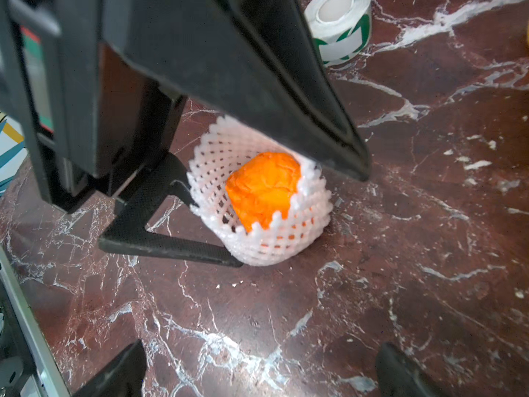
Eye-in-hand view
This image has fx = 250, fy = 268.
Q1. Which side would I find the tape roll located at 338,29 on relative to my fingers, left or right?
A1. right

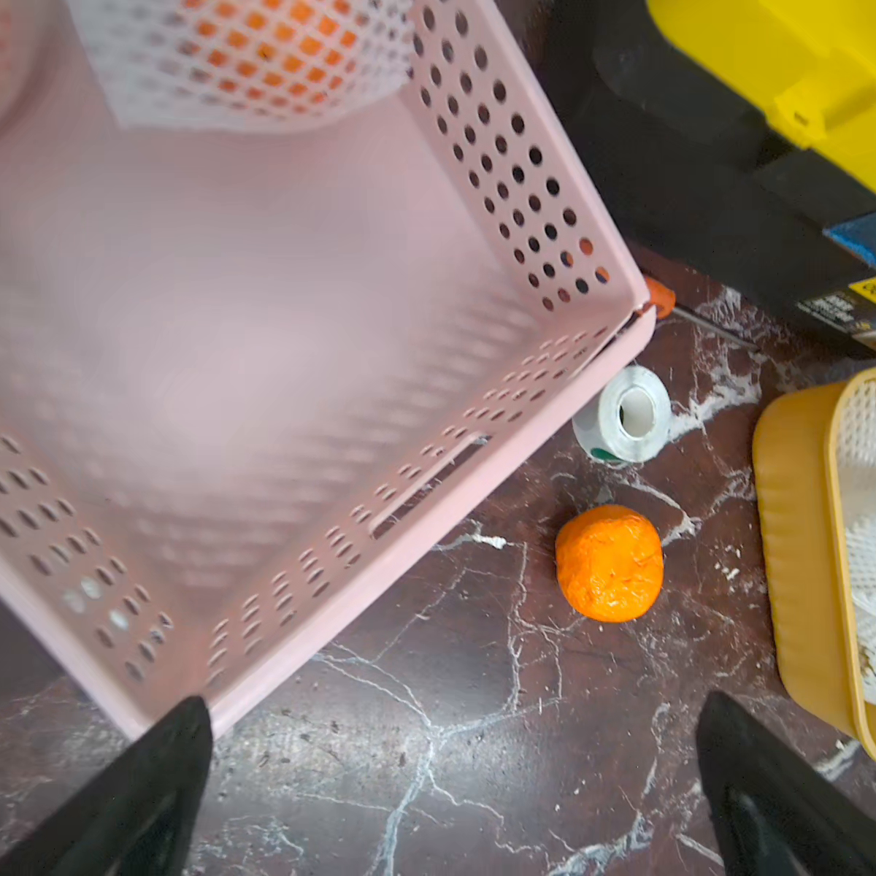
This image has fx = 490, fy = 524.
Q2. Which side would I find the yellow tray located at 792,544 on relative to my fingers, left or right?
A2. right

